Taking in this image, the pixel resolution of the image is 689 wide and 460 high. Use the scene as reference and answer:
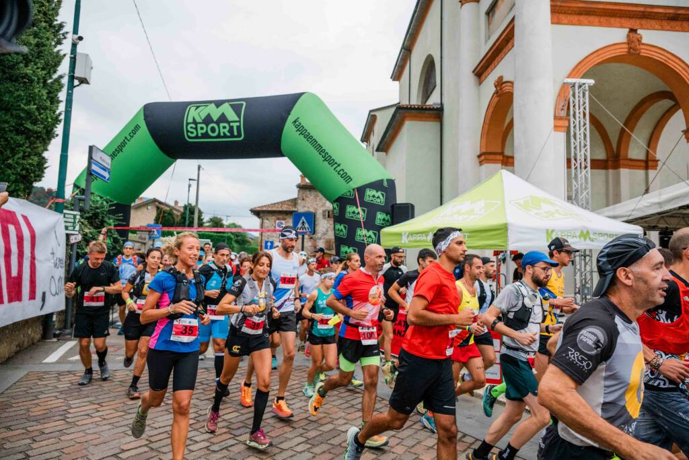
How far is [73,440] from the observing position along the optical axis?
4.31 metres

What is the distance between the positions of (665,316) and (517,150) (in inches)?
322

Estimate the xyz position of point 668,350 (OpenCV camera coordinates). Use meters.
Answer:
(2.28, 0.85, 2.99)

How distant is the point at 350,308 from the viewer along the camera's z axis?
4.91 metres

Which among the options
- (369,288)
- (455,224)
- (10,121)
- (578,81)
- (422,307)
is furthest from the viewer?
(10,121)

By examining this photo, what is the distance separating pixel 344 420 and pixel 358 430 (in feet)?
4.86

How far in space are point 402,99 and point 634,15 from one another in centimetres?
1740

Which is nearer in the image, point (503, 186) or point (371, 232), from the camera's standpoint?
point (503, 186)

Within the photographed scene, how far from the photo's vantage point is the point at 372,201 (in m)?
10.5

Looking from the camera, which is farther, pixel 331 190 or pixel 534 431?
pixel 331 190

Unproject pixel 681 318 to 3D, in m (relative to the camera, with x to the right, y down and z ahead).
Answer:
(2.35, 0.61, 2.97)

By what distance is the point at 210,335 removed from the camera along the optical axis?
7531 mm

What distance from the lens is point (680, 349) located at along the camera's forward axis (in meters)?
2.97

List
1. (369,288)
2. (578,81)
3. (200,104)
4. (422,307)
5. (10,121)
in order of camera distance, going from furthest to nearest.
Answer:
1. (10,121)
2. (200,104)
3. (578,81)
4. (369,288)
5. (422,307)

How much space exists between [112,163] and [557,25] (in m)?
12.5

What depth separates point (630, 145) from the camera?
52.2 ft

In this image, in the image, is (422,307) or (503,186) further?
(503,186)

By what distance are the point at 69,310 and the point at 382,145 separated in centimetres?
1666

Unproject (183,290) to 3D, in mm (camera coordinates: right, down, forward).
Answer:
(-1425, 535, 3762)

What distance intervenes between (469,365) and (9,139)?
17349 mm

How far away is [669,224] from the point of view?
10094 millimetres

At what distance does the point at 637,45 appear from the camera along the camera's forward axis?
10.6 metres

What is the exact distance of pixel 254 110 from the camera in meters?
11.6
